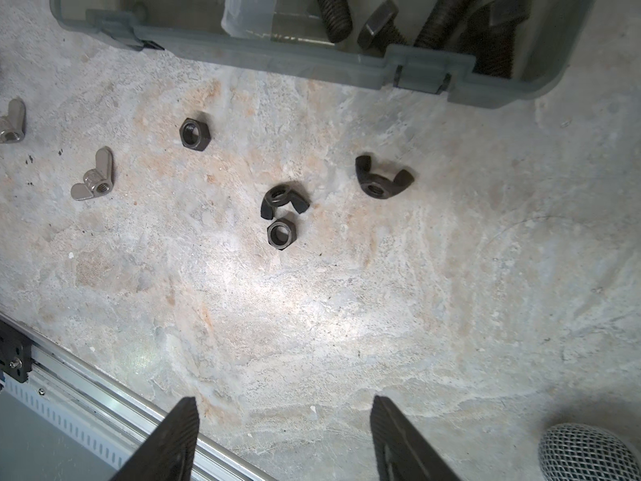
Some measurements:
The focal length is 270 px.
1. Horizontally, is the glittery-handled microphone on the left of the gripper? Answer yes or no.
no
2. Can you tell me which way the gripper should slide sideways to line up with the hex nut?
left
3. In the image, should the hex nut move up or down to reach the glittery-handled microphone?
down
